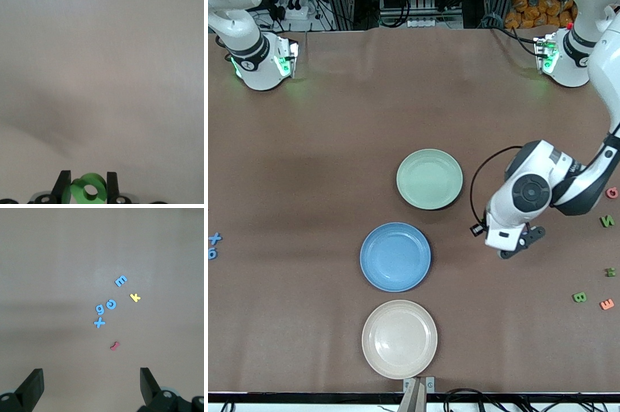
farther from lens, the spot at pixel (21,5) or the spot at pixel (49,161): The spot at pixel (49,161).
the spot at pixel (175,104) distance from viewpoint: 8 in.
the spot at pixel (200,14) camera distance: 8 in.
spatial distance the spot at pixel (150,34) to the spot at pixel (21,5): 5 in.
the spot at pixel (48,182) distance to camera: 10 in.
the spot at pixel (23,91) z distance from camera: 9 in.
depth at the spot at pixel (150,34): 8 in.
